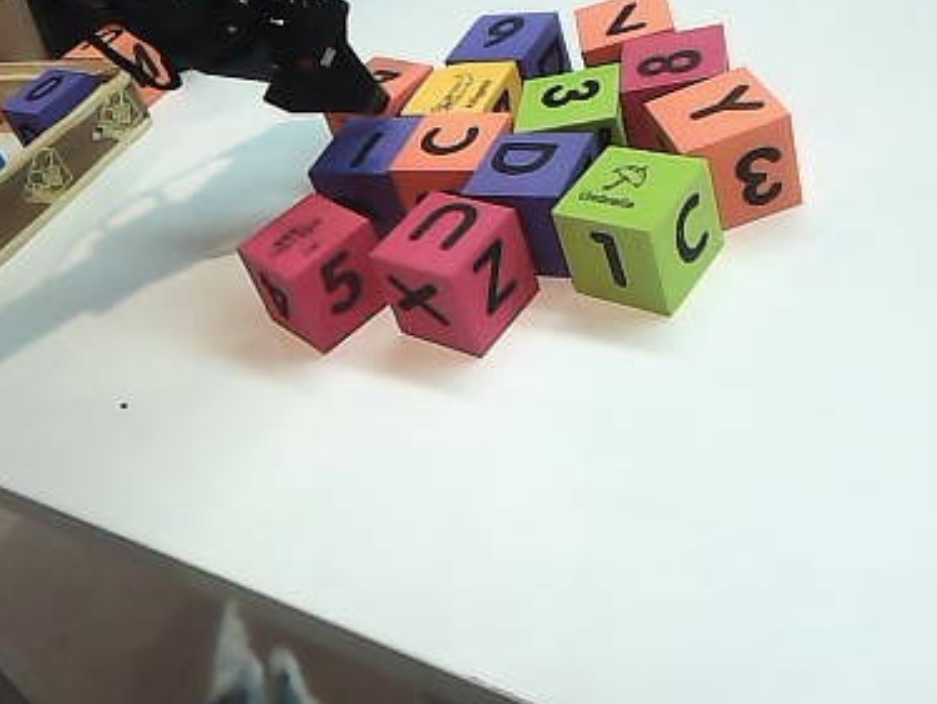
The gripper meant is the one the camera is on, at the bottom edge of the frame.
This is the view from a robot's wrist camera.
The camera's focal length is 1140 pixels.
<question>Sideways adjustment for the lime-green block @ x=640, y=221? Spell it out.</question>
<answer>right by one hundred seventeen millimetres</answer>
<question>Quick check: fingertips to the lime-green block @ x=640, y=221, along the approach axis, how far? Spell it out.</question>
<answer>three hundred fifty-six millimetres</answer>
